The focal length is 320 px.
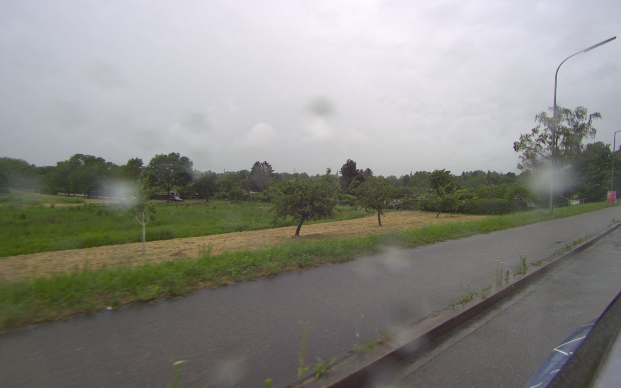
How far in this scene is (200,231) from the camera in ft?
96.0

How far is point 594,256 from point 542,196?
44846 millimetres

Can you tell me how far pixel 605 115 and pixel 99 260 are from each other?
2440 inches

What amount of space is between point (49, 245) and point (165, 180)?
2323 inches

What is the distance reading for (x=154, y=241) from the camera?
967 inches

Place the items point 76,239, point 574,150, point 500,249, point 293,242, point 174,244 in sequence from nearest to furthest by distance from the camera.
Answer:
point 500,249
point 293,242
point 174,244
point 76,239
point 574,150

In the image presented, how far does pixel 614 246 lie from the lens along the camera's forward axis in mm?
8753

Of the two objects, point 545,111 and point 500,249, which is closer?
point 500,249

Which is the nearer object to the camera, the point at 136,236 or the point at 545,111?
the point at 136,236

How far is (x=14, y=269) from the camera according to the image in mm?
13493

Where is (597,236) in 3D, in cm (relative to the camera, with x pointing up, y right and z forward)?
(-142, 920, 1015)

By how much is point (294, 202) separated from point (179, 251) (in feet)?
23.8

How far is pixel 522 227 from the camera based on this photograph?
11.9 meters

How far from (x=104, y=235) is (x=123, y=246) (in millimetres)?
4099

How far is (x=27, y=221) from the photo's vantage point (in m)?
33.6

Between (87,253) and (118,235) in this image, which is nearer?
(87,253)

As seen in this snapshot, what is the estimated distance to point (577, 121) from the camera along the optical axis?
46.6 m

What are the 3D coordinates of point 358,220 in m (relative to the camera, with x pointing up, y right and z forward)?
(-3.51, 6.41, 39.20)

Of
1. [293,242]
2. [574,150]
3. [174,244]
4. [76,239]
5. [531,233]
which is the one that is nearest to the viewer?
[531,233]

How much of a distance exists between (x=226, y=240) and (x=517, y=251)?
19.8m

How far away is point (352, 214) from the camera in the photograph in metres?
44.6

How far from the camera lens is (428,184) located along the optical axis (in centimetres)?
5173

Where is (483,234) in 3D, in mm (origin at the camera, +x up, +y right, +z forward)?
(-1340, 5573, 10100)
